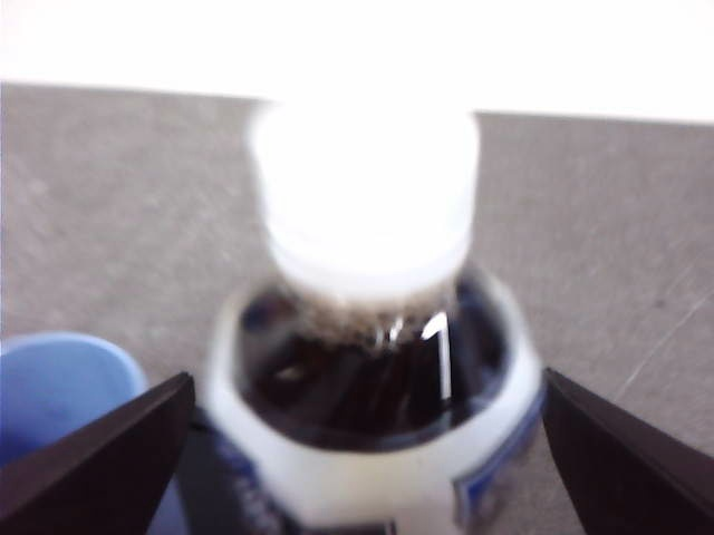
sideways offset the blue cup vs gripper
10.9 cm to the left
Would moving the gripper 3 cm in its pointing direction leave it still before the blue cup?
Yep
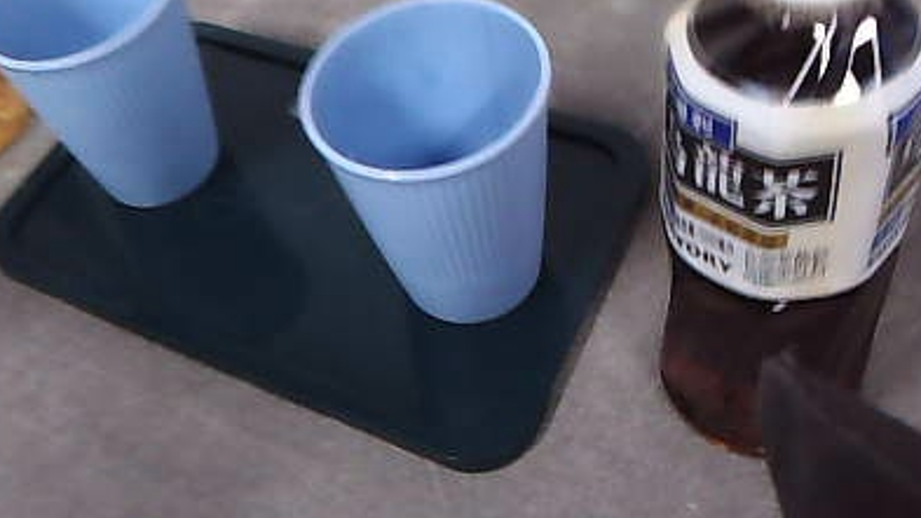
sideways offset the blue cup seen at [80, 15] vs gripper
12.3 cm to the left
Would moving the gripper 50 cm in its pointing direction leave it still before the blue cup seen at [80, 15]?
Nope
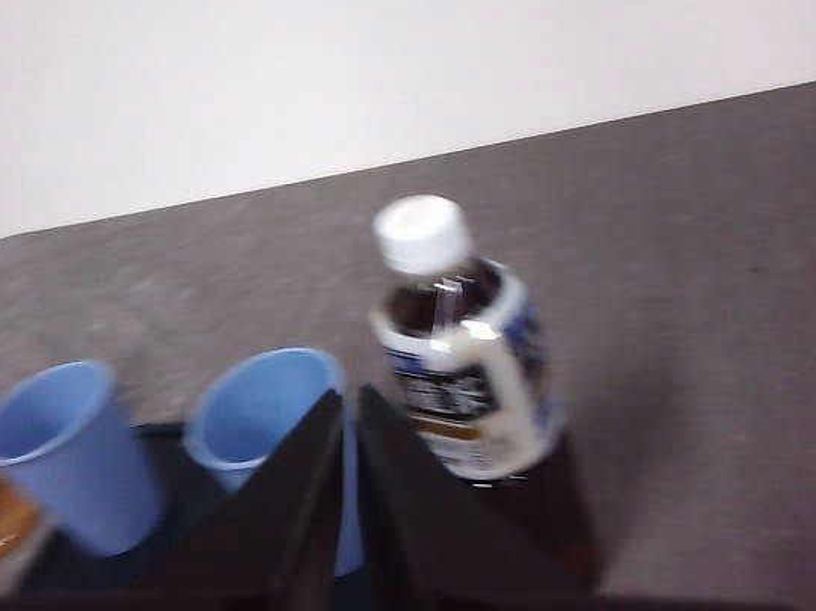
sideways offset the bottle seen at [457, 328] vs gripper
4.3 cm to the right
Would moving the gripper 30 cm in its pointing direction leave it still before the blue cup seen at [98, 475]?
Nope
